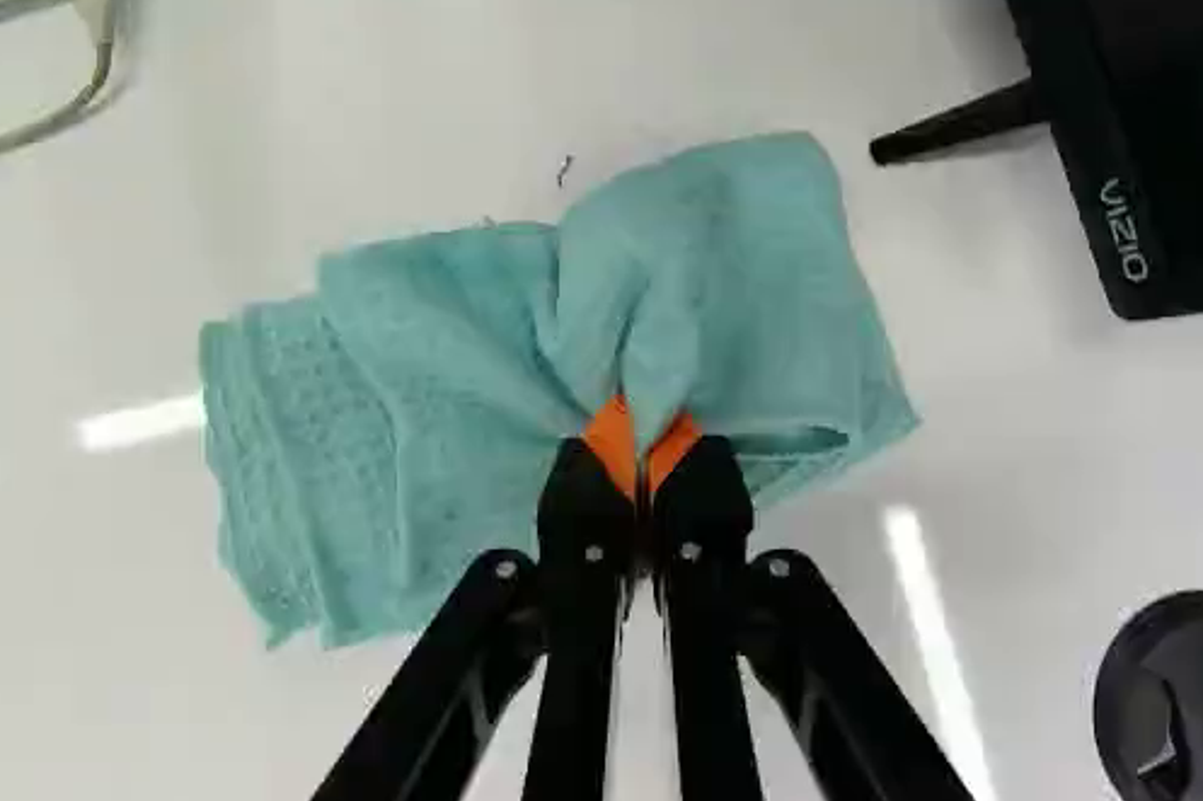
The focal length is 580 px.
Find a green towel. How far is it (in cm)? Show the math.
Location: (390, 407)
Opposite edges: (220, 490), (862, 281)
Apparent size = √((862 - 220)² + (490 - 281)²) = 675 px
Real size ≈ 23.6 cm
Depth = focal length × real size / apparent size = 580 × 23.6 / 675 = 20.3 cm
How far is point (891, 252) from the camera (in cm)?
23.1
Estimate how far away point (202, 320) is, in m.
0.218
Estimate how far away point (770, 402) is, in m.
0.193
